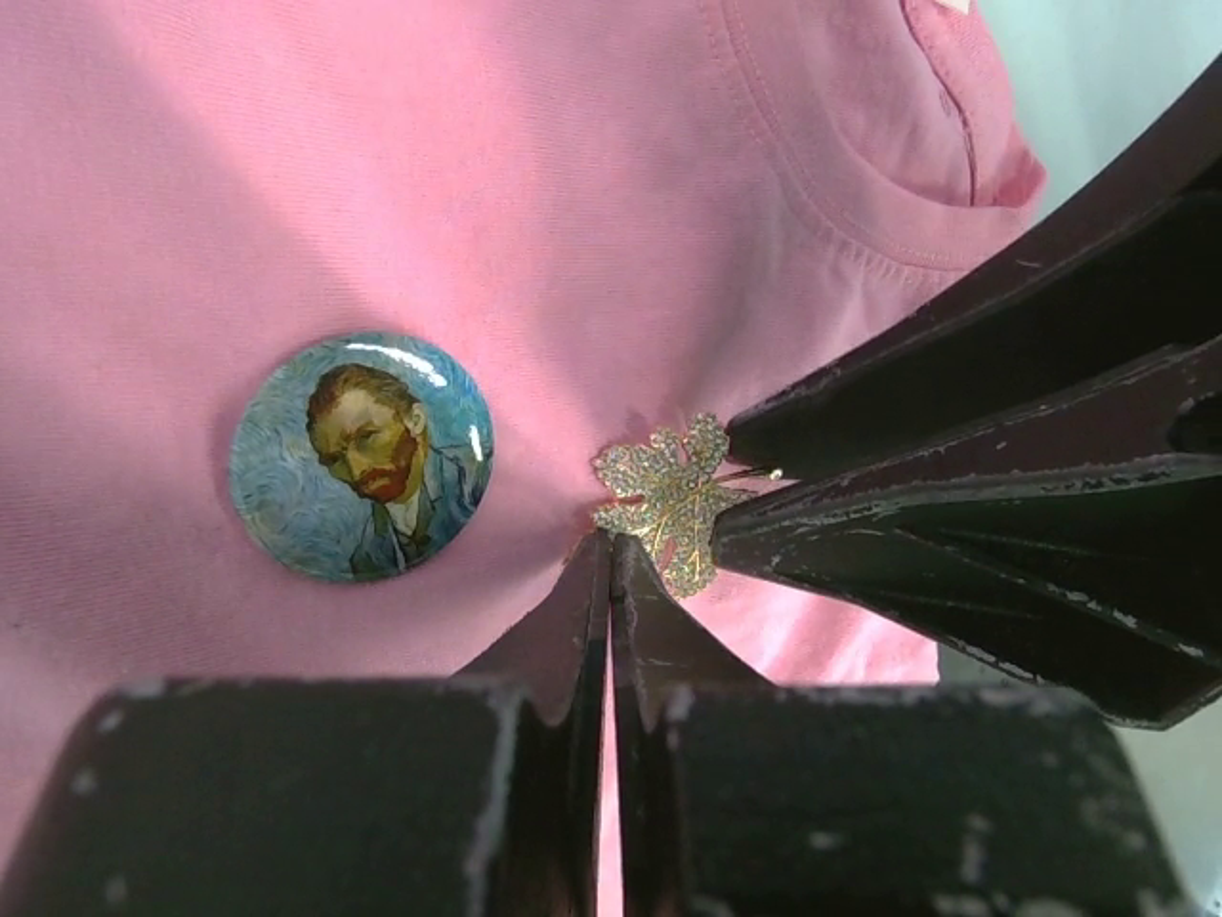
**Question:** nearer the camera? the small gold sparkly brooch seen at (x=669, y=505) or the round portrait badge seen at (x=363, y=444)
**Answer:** Of the small gold sparkly brooch seen at (x=669, y=505) and the round portrait badge seen at (x=363, y=444), the camera is closer to the round portrait badge.

